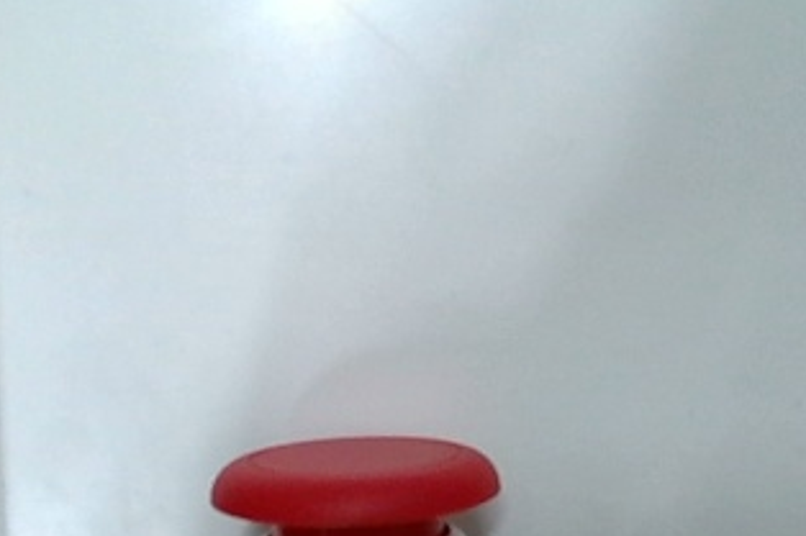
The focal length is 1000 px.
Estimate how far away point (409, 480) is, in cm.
13.3
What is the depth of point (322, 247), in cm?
16.7
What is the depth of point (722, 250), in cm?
16.4
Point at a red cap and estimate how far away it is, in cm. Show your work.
Pixel: (360, 501)
Edge pixels: (220, 509), (496, 494)
Size in the image = √((496 − 220)² + (509 − 494)²) = 276 px
Actual size ≈ 3.8 cm
Distance = focal length × actual size / size in the image = 1000 × 3.8 / 276 = 13.8 cm
